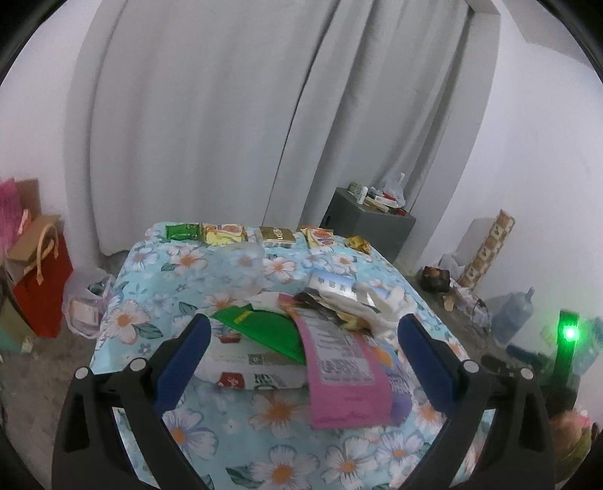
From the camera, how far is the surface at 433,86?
111.5 cm
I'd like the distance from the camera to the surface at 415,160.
153.6 cm
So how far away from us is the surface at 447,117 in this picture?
123.4 cm
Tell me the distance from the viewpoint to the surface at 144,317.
23.8 cm
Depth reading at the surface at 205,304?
29.6 cm
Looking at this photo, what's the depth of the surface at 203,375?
19.5 cm
